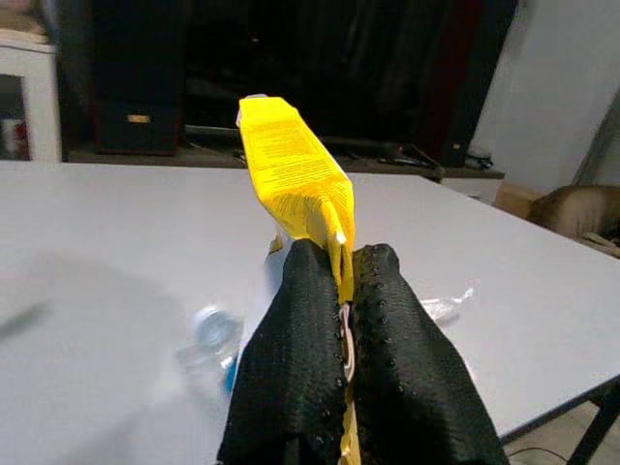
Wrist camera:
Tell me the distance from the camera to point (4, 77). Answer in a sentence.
The camera is 952 millimeters from point (4, 77).
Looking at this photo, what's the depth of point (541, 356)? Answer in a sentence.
I'd estimate 371 millimeters.
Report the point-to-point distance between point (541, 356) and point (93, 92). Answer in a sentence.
I get 1158 millimeters.
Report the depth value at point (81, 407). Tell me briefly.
236 millimeters, roughly.
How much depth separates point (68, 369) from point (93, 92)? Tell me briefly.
About 787 millimeters.
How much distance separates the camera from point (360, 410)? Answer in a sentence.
I'd say 65 millimeters.
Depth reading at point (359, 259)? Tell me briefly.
87 millimeters, roughly.
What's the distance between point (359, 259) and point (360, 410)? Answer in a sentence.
The distance is about 32 millimeters.
